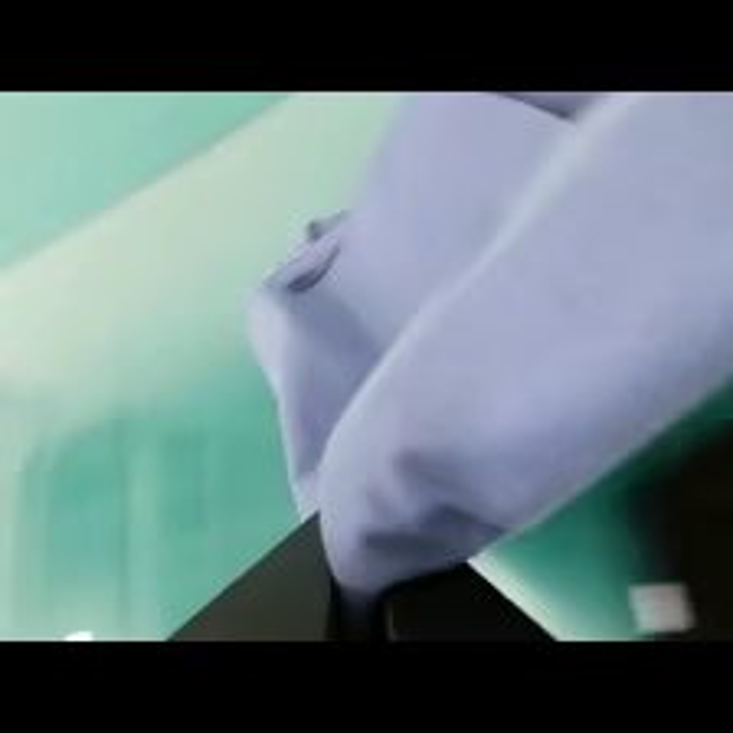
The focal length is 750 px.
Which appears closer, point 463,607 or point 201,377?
point 463,607

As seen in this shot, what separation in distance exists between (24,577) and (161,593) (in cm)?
14.2

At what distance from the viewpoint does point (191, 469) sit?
0.476 meters

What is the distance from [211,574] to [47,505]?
0.170 metres

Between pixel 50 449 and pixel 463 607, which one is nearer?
pixel 463 607

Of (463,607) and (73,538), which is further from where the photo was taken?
(73,538)

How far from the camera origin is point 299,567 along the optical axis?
0.128 m

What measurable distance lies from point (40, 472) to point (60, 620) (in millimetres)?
112

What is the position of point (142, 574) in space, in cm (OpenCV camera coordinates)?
(-11.3, 10.7, 48.1)

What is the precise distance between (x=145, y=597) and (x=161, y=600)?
15mm

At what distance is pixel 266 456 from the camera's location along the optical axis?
44.5cm

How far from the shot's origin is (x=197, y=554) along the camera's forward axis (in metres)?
0.458

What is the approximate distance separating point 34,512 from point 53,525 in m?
0.027

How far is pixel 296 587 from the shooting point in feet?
0.394

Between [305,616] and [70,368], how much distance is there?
1.627ft

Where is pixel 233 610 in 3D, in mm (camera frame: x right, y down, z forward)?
(-13, 31, 113)

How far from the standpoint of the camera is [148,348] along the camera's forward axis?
523 mm

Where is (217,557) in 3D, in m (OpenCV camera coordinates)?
(-0.060, 0.090, 0.449)

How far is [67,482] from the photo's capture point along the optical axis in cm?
54.2

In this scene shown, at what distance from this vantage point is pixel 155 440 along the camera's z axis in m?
0.500

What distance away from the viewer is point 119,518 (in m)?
0.504
